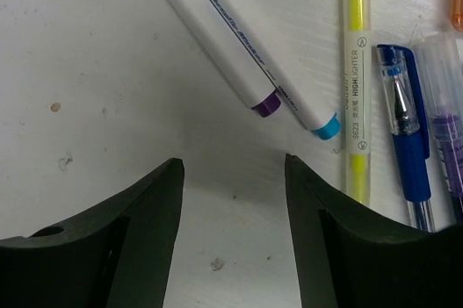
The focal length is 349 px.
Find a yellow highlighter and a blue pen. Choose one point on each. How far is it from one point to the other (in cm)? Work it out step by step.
Yellow highlighter: at (354, 38), depth ~ 13.2 cm
Blue pen: at (407, 143), depth ~ 13.6 cm
Gap across the image ~ 4.6 cm
Depth gap = 13.6 - 13.2 = 0.4 cm
Total distance = sqrt(gap across the image**2 + depth gap**2) = sqrt(4.6**2 + 0.4**2) = 4.6 cm
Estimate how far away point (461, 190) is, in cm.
13.9
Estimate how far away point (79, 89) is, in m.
0.156
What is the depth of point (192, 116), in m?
0.153
